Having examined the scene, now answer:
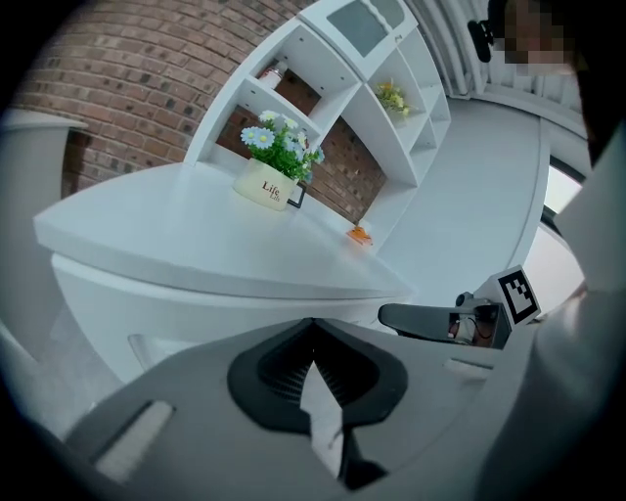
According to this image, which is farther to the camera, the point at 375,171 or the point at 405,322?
the point at 375,171

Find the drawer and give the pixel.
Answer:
[195, 329]

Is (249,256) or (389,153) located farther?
(389,153)

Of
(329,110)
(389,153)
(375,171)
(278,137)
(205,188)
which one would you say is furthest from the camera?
(375,171)

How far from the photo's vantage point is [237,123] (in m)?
0.452

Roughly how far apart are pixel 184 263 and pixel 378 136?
84.0 cm

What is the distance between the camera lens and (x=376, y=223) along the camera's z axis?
0.947 meters

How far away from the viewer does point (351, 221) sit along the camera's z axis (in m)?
1.132

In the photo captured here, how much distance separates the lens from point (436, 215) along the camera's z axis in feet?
2.925

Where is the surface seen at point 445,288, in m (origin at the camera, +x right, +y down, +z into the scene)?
(0.958, 0.297, 0.834)

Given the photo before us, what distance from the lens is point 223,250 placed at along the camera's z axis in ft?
0.318

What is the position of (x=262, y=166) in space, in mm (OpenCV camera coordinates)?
(-97, -156, 258)

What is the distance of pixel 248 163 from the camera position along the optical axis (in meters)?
0.264

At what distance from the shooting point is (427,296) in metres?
0.858

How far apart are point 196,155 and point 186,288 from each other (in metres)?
0.364

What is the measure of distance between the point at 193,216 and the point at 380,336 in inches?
6.69

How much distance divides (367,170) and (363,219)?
0.349m

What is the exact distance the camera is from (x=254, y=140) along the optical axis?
0.679 feet
